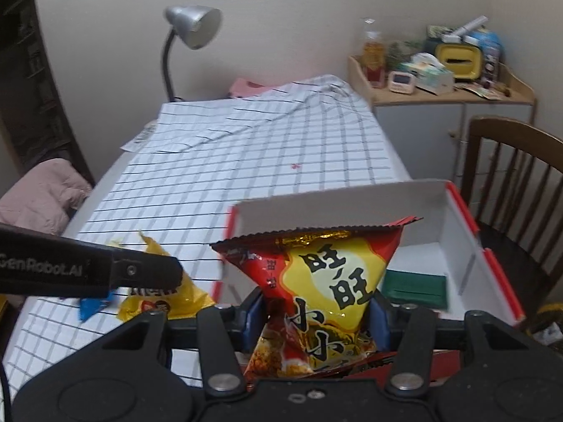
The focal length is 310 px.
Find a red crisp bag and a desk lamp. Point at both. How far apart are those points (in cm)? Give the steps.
Red crisp bag: pixel (317, 279), depth ≈ 12.0 cm
Desk lamp: pixel (197, 24), depth ≈ 67.4 cm
Gap across the image ≈ 64.9 cm
Depth gap = 67.4 − 12.0 = 55.4 cm
Distance = √(gap across the image² + depth gap²) = √(64.9² + 55.4²) = 85.3 cm
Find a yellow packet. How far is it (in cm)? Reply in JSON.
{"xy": [183, 302], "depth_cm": 15.9}
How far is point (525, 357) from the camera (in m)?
0.057
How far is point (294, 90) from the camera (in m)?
0.935
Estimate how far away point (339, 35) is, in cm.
97.6
